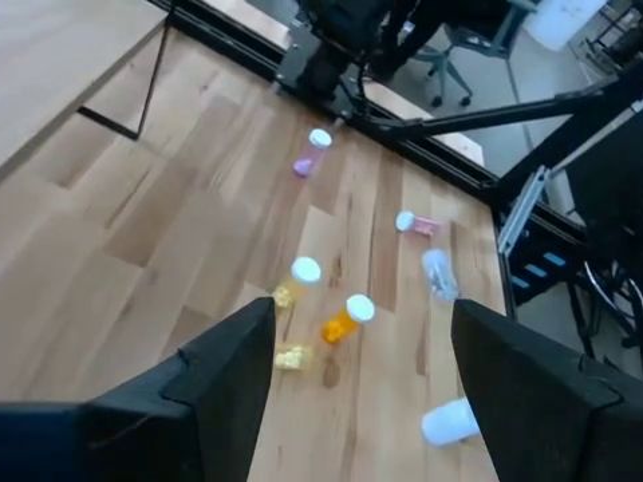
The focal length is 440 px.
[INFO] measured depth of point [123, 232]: 40 centimetres.
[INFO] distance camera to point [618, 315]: 238 centimetres.
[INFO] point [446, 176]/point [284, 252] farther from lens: Point [446, 176].
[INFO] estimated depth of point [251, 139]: 56 centimetres.
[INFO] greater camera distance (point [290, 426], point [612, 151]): Point [612, 151].
